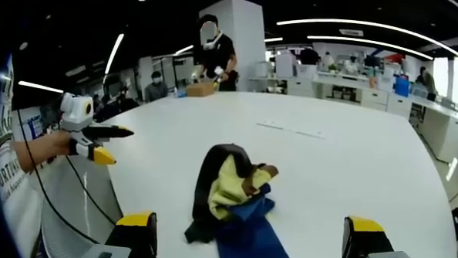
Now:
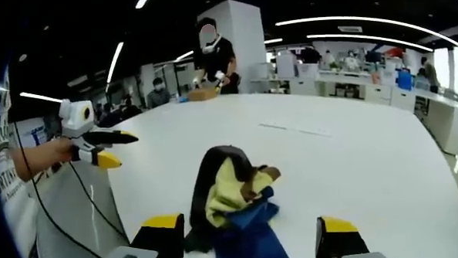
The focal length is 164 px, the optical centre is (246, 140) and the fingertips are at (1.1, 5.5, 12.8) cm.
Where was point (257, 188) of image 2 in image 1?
[256, 184]
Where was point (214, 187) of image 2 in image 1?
[217, 182]
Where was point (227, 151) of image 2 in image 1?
[230, 149]
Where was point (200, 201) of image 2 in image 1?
[203, 194]
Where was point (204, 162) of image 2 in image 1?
[207, 158]
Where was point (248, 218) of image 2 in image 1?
[248, 211]
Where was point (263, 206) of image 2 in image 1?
[261, 201]
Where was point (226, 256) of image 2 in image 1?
[227, 246]
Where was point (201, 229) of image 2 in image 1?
[203, 221]
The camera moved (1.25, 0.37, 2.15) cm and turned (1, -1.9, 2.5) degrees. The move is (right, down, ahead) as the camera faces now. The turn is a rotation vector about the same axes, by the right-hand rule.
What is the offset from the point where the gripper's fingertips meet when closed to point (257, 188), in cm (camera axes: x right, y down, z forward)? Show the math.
In image 1: (256, 184)
Lens distortion: small
Without the rotation = (256, 184) rotated by (-1, 1.9, -2.5) degrees = (264, 187)
Disparity in x = 264 - 257 = 7 px, too small to triangulate
Estimated depth ≈ 22.6 cm
Right of the camera ≈ 1.5 cm
Down from the camera ≈ 6.8 cm
From the fingertips = (right, down, depth) - fingertips = (1.5, 6.8, 22.6) - (1.1, 5.5, 12.8) = (0.4, 1.3, 9.8) cm
Between the fingers? no
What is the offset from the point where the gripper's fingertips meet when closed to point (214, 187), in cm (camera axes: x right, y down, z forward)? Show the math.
In image 1: (217, 182)
Lens distortion: small
Without the rotation = (217, 182) rotated by (-1, 1.9, -2.5) degrees = (224, 186)
Disparity in x = 224 - 214 = 10 px
Pixels from centre = 224 - 246 = -22 px
Depth = (focal length × move right - pixels from centre × move ahead) / disparity = (164 × 1.25 - (-22) × 2.15) / 10 = (205 - (-47.3)) / 10 = 252.3 / 10 = 25.2 cm
Right of the camera ≈ -5.2 cm
Down from the camera ≈ 7.5 cm
From the fingertips = (right, down, depth) - fingertips = (-5.2, 7.5, 25.2) - (1.1, 5.5, 12.8) = (-6.3, 2.0, 12.4) cm
Between the fingers? no
